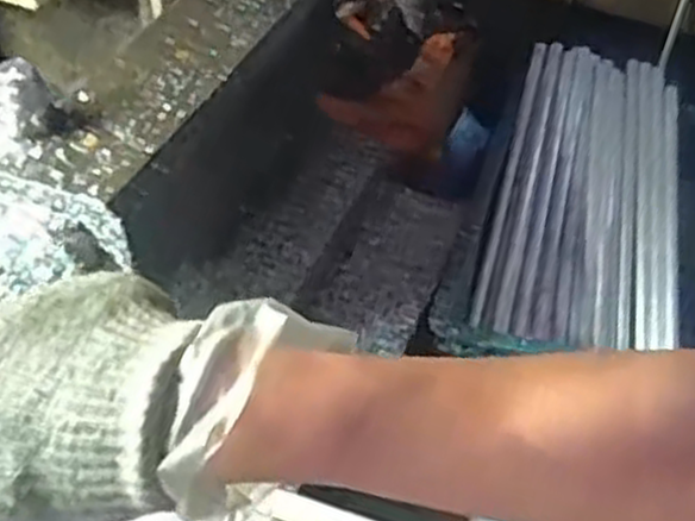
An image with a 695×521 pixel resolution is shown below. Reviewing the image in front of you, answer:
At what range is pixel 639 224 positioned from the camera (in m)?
0.827

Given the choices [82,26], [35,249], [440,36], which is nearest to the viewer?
[35,249]

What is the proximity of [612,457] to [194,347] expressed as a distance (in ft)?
0.532

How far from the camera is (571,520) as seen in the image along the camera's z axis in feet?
1.221

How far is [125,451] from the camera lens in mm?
343

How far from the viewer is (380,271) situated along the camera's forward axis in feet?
2.376

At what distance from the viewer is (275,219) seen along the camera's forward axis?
2.253ft

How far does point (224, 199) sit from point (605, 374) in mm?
366

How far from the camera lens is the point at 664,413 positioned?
1.157 ft

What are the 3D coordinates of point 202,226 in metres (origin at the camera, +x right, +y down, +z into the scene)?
(-0.094, -0.024, 0.656)

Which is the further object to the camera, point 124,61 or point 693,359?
point 124,61

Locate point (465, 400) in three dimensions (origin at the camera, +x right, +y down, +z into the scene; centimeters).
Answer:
(4.6, 5.3, 36.2)

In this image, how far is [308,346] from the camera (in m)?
0.379

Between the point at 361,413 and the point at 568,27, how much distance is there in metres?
1.303

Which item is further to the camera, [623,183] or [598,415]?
[623,183]

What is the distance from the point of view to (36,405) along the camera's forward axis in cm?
35.6

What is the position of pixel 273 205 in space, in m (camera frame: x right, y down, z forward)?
(-0.051, -0.041, 0.691)

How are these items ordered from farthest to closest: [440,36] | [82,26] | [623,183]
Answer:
1. [82,26]
2. [440,36]
3. [623,183]

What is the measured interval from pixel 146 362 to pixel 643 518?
0.200 m

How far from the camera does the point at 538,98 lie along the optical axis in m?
0.846

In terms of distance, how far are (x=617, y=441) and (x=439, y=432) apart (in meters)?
0.068

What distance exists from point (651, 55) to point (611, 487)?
118.6 centimetres

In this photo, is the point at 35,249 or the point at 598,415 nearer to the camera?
the point at 598,415
